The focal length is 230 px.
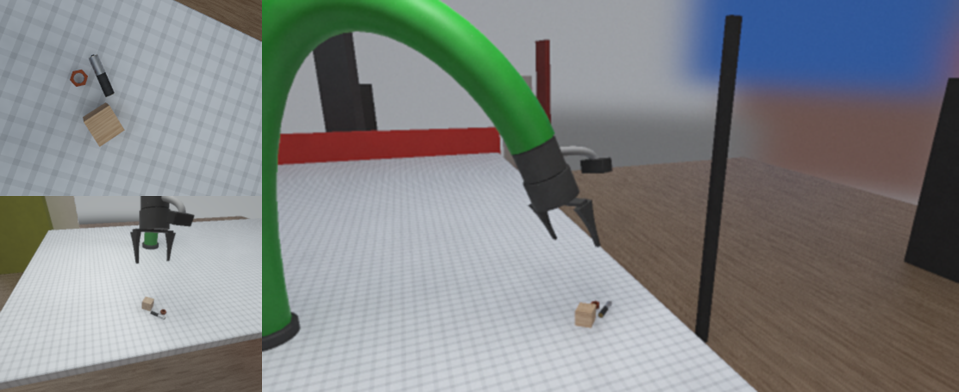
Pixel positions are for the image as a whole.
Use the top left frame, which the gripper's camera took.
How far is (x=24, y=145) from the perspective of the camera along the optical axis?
0.232 metres

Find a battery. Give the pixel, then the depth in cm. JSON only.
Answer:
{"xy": [101, 75], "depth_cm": 23.3}

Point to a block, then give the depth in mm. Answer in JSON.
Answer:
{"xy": [102, 124], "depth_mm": 219}

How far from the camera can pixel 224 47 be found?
0.896 ft

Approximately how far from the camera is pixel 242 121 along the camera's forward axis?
0.941ft

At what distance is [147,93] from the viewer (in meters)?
0.256

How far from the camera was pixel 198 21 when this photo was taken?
0.862 feet

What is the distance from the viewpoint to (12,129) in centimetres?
22.8

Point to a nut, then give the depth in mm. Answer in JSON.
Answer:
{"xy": [72, 77], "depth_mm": 228}

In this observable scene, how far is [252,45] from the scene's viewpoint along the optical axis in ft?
0.924

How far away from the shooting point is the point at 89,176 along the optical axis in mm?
250
